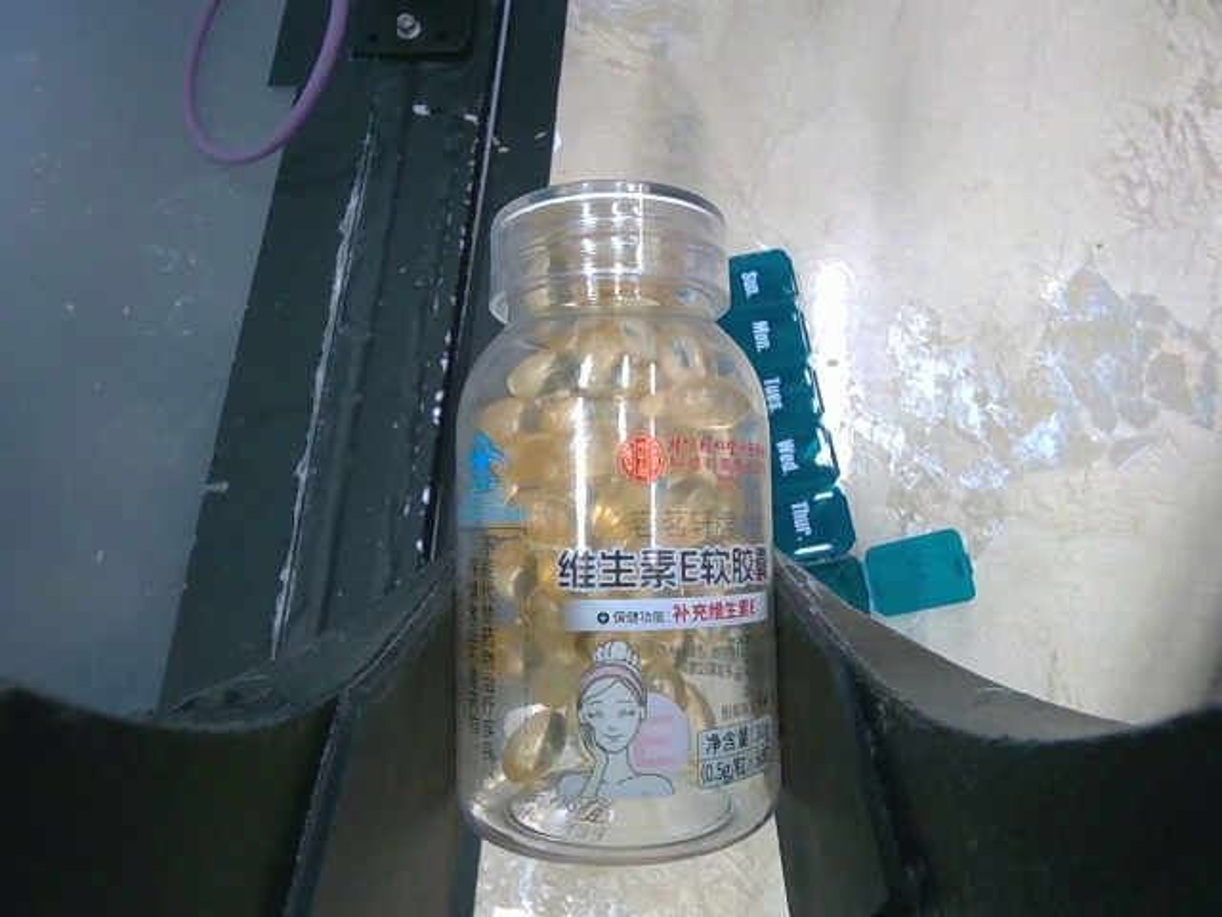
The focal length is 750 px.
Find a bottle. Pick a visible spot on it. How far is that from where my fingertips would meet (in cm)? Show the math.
Where the fingertips would meet: pixel (619, 560), depth ≈ 14.9 cm
Bottle: pixel (617, 650), depth ≈ 9.7 cm
Forward = object depth - fingertip depth = 9.7 - 14.9 = -5.2 cm
Right of the fingertips ≈ 0.0 cm
Down from the fingertips ≈ 0.5 cm
Straight-line distance = √(forward² + right² + down²) = √((-5.2)² + 0.0² + 0.5²) = 5.2 cm
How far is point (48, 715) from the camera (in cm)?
3.9
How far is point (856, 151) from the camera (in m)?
0.385
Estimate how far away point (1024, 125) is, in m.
0.380
